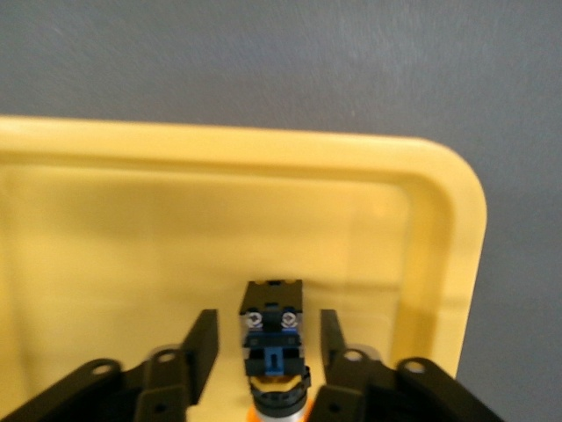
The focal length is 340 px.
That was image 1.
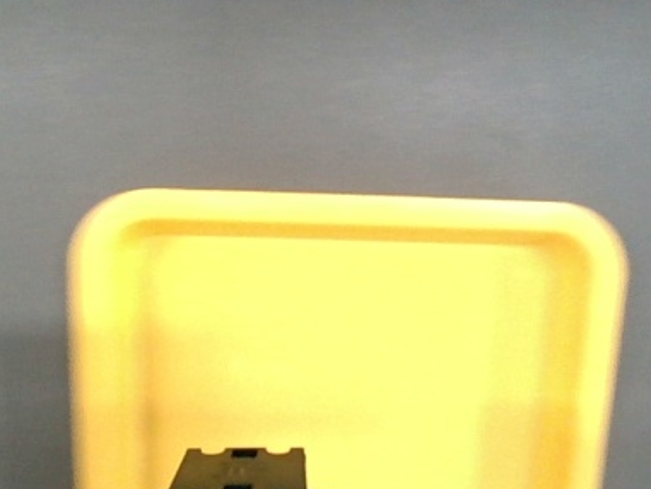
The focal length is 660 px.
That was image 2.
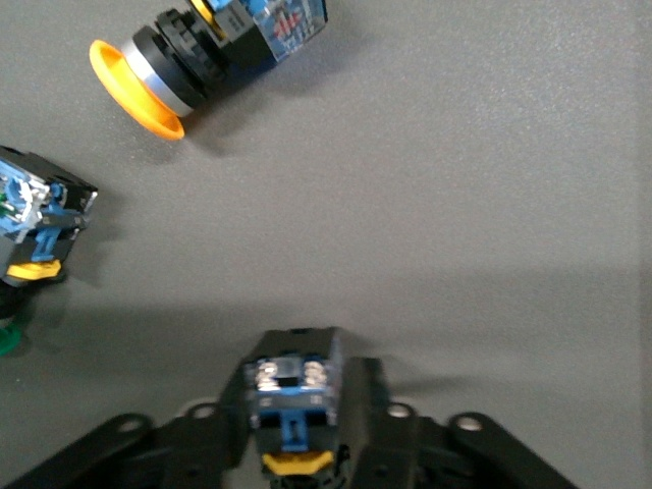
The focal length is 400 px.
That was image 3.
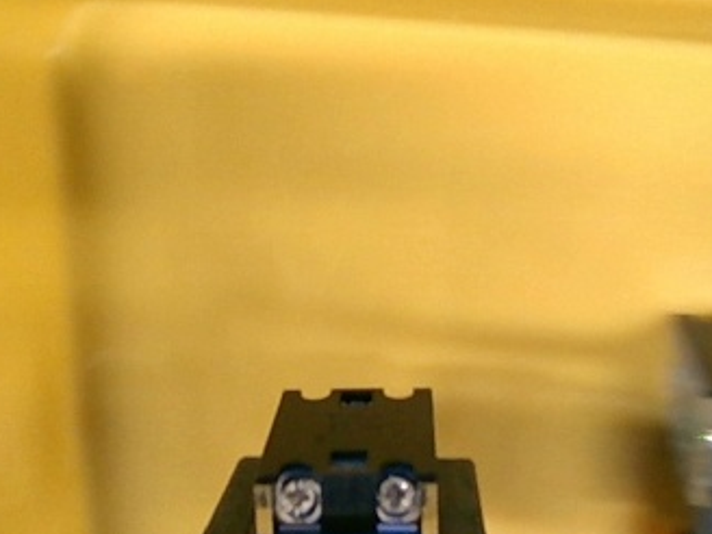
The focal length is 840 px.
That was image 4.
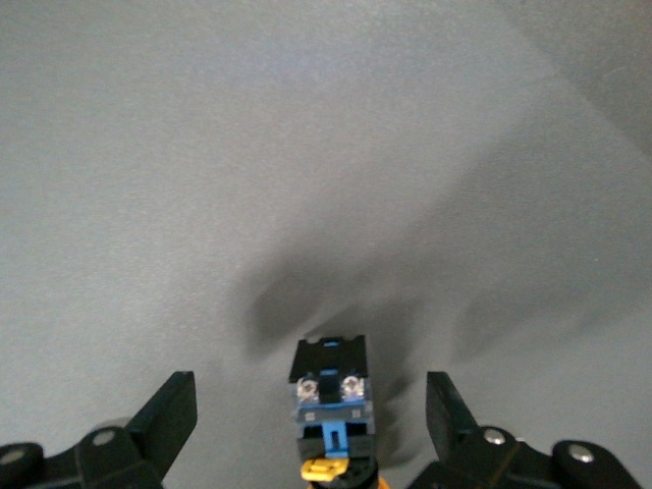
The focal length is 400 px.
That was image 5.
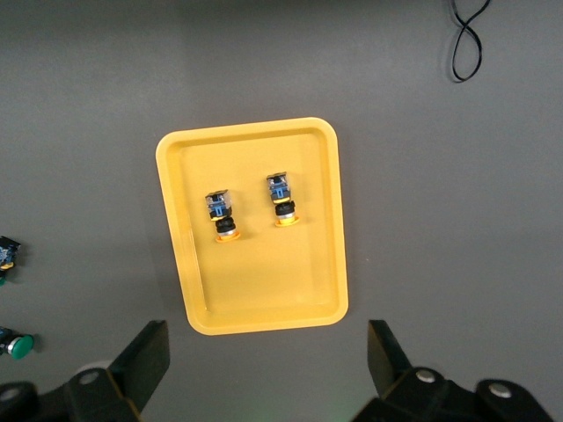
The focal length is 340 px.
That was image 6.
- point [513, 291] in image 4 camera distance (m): 0.186
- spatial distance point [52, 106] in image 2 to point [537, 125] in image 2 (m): 0.247
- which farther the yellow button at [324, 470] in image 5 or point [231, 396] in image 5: point [231, 396] in image 5
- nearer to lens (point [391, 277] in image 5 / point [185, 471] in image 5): point [391, 277] in image 5
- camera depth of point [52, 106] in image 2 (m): 0.332
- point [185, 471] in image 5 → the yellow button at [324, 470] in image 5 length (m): 0.086
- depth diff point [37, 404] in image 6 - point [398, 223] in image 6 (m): -0.450
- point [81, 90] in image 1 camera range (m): 0.167
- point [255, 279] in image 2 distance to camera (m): 0.347
